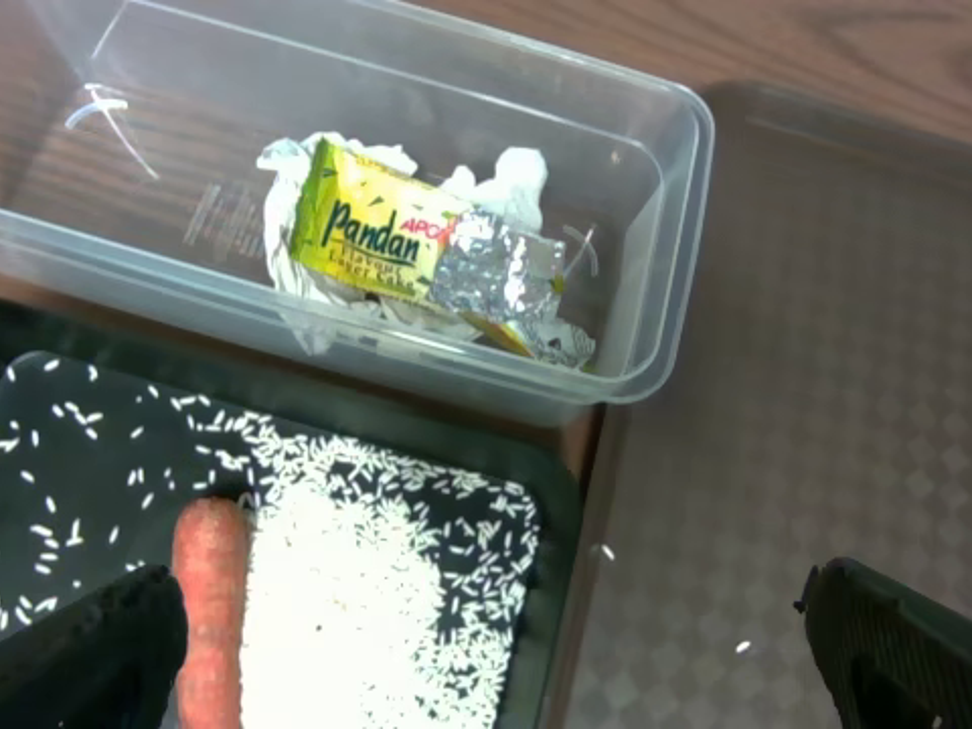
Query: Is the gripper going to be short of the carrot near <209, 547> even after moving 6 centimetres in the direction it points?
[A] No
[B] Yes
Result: [B]
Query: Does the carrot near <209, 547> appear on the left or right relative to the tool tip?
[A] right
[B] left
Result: [B]
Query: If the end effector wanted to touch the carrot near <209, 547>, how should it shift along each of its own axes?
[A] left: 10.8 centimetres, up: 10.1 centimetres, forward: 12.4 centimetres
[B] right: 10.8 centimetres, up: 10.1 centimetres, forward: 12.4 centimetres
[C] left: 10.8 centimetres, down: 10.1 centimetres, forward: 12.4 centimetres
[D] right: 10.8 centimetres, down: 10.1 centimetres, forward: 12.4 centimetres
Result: [C]
